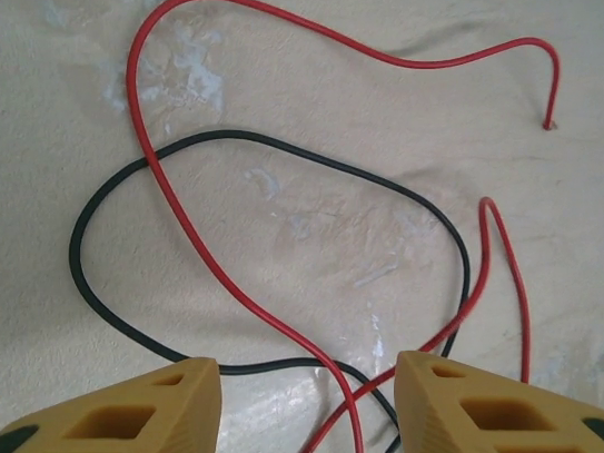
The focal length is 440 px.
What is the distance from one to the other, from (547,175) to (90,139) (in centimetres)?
23.3

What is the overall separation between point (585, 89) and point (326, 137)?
0.616ft

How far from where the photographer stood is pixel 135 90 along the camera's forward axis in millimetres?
147

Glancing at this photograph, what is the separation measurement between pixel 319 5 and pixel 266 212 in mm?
92

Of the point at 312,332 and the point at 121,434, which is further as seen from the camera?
the point at 312,332

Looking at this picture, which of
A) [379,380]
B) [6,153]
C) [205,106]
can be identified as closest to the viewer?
[6,153]

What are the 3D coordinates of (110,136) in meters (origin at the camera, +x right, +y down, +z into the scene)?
(-0.065, -0.031, 0.146)

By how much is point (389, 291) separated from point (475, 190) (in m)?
0.072

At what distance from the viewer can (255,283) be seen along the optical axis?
167mm

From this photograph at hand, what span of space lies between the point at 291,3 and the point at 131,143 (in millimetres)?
88

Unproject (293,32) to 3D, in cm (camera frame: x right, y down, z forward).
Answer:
(-0.4, -8.0, 17.6)

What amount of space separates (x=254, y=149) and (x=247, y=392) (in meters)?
0.092

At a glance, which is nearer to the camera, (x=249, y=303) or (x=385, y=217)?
(x=249, y=303)

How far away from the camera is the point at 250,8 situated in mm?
168

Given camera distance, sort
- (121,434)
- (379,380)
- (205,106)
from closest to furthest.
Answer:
(121,434), (205,106), (379,380)

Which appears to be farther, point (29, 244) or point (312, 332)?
point (312, 332)

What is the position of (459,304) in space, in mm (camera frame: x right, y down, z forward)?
(77, 38, 212)

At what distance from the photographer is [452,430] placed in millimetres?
61

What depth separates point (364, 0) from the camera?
0.192 m

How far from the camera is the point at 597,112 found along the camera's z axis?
0.266 m

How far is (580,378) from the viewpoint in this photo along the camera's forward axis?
0.252 m

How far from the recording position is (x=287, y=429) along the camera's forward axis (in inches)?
6.78

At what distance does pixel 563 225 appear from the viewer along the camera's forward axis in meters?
0.249
